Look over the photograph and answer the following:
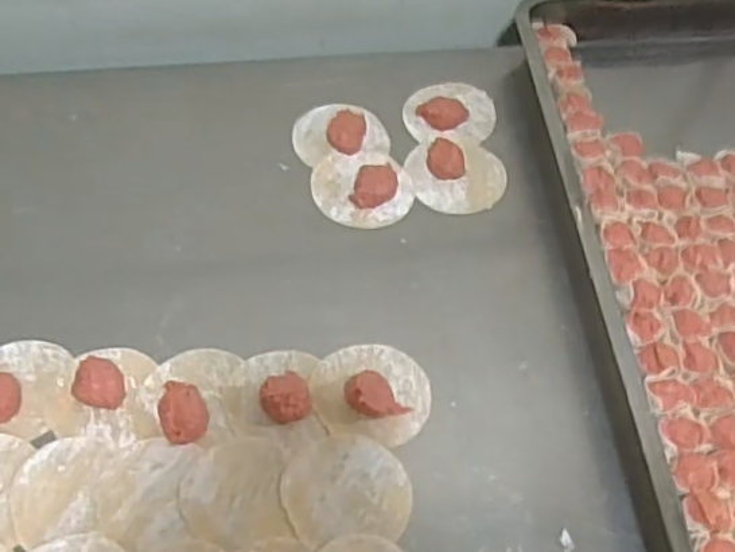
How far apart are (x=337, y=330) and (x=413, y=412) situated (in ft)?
0.286

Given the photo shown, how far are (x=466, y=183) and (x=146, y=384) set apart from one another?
310mm

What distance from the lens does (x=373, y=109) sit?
715mm

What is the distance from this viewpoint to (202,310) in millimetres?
598

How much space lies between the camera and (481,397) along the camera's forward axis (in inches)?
22.15

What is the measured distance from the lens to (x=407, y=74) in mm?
764

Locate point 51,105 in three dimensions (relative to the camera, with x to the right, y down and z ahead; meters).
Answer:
(-0.279, -0.151, 0.686)

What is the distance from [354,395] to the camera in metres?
0.542

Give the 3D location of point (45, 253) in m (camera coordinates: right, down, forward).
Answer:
(-0.256, -0.018, 0.616)

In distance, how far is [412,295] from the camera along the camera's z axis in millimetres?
608

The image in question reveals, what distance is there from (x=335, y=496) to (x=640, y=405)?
0.689 feet

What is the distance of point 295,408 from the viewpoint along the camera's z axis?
1.776ft

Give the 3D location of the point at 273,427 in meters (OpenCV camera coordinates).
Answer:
(-0.066, 0.106, 0.544)

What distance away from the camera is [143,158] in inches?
26.71

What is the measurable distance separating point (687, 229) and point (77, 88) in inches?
21.59

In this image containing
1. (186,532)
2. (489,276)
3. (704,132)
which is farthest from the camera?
(704,132)

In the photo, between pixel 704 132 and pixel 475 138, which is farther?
pixel 704 132

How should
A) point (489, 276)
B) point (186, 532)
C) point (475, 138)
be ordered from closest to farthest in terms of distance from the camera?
point (186, 532), point (489, 276), point (475, 138)

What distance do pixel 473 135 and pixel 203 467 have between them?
0.371 m

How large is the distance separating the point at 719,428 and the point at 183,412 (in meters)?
0.364

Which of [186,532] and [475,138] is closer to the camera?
[186,532]

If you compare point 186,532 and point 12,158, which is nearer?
point 186,532

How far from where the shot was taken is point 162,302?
0.601m
